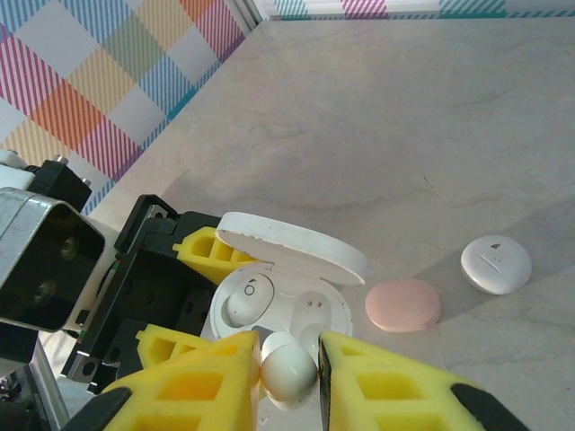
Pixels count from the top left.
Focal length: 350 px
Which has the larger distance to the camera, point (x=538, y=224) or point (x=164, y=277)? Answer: Point (x=538, y=224).
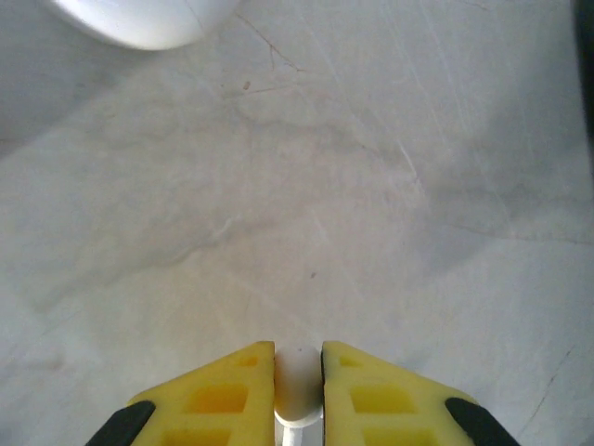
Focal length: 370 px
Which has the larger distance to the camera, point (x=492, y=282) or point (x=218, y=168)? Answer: Point (x=492, y=282).
